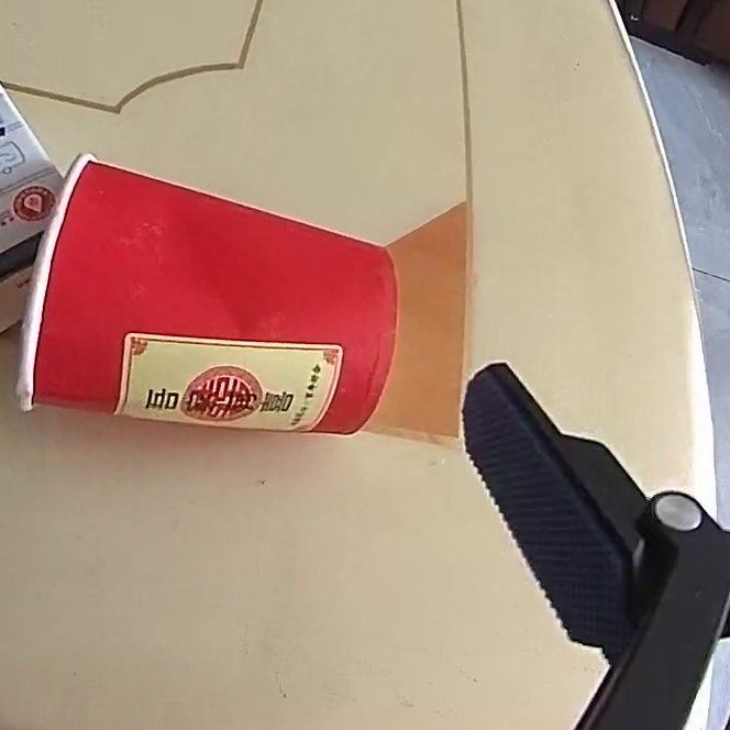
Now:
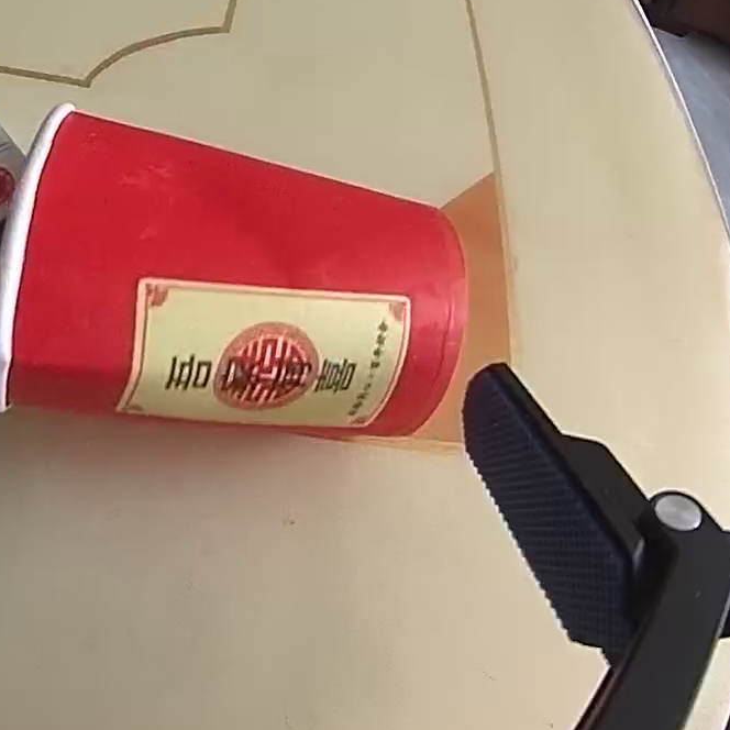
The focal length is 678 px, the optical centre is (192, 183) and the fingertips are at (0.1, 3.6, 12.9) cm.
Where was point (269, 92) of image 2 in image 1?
[273, 125]
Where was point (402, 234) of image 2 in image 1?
[343, 289]
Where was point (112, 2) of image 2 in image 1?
[142, 38]
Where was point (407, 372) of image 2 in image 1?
[336, 400]
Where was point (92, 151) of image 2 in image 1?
[102, 204]
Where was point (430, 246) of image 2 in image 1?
[367, 299]
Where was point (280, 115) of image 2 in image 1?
[283, 148]
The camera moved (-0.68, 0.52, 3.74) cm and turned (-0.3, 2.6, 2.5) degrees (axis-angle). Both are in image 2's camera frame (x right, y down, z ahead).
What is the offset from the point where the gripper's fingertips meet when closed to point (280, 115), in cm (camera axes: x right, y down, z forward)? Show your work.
Match in image 1: (283, 148)
Lens distortion: small
Without the rotation = (283, 148) rotated by (0.3, -2.6, -2.5) degrees = (250, 141)
Disparity in x = 250 - 280 = -30 px
Pixels from centre = 250 - 192 = 58 px
Depth = (focal length * move right - pixels from centre * move ahead) / disparity = (678 * (-0.68) - 58 * 3.74) / (-30) = (-461.04 - 216.92) / (-30) = -677.96 / (-30) = 22.6 cm
Right of the camera = (x - centre x) * depth / focal length = (280 - 192) * 22.6 / 678 = 2.9 cm
Down from the camera = (y - centre y) * depth / focal length = (115 - 183) * 22.6 / 678 = -2.3 cm
From the fingertips = (right, down, depth) - fingertips = (2.9, -2.3, 22.6) - (0.1, 3.6, 12.9) = (2.8, -5.9, 9.7) cm
Between the fingers? no
